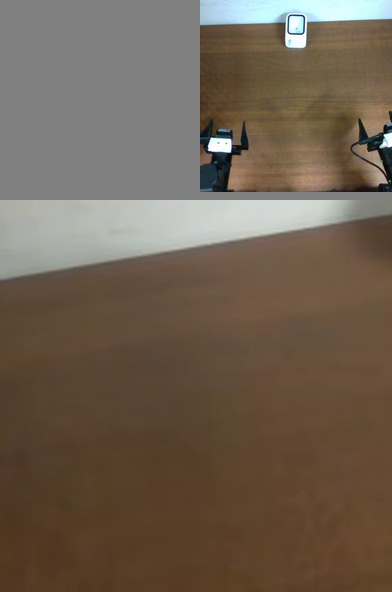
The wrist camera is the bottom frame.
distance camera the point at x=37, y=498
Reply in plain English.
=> The point at x=37, y=498 sits 38.2 centimetres from the camera.
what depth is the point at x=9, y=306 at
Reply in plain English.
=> The point at x=9, y=306 lies at roughly 57.9 centimetres from the camera.
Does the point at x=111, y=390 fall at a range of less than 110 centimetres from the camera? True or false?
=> true
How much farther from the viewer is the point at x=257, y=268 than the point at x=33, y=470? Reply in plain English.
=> The depth gap between the point at x=33, y=470 and the farther point at x=257, y=268 is 16.6 centimetres.
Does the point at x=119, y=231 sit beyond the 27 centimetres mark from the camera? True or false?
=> true
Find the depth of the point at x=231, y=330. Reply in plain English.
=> The depth of the point at x=231, y=330 is 49.3 centimetres.
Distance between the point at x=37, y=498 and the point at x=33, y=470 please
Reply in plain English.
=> In the real scene, the point at x=37, y=498 and the point at x=33, y=470 are separated by 2.4 centimetres, point to point.
